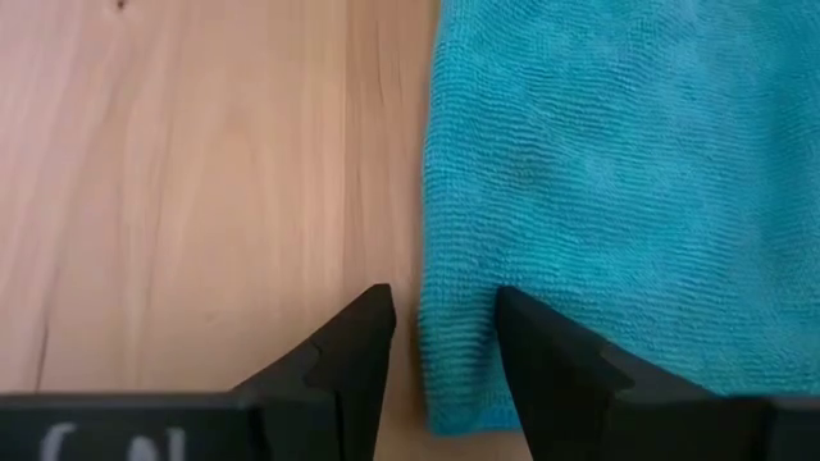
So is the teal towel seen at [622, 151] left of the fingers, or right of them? Right
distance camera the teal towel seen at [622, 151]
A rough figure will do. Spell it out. Twelve centimetres
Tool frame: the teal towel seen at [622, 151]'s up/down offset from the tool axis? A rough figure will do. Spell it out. Three centimetres up
